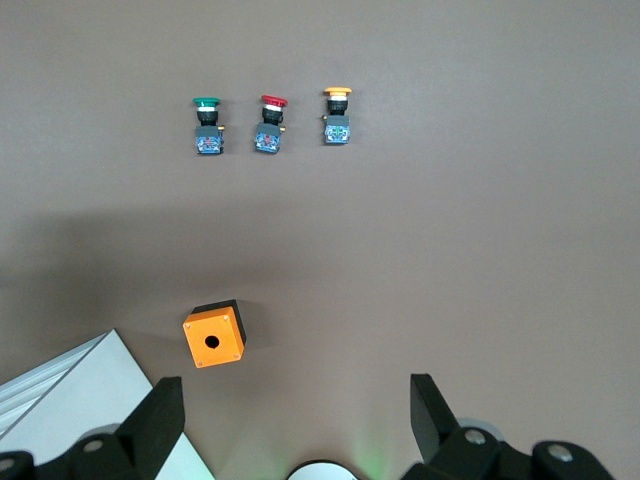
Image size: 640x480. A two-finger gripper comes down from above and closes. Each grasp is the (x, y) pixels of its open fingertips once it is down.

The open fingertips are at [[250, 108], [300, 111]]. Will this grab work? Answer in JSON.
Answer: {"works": true}

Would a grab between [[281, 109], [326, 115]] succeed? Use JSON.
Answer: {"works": false, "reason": "finger_hits_object"}

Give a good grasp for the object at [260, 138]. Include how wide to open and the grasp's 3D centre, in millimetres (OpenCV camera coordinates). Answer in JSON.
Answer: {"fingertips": [[253, 121], [292, 129]], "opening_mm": 58, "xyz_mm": [-73, -171, 570]}

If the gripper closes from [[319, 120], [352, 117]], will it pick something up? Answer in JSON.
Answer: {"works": true}

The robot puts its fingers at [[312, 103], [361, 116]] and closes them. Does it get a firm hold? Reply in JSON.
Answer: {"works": true}

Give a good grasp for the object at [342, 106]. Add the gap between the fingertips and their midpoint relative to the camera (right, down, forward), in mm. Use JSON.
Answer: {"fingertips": [[319, 115], [353, 117]], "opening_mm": 51, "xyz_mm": [21, -184, 569]}

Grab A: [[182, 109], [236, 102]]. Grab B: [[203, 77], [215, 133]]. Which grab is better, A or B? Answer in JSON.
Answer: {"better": "A", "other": "finger_hits_object"}

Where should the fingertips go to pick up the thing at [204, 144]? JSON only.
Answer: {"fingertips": [[192, 126], [232, 126]]}

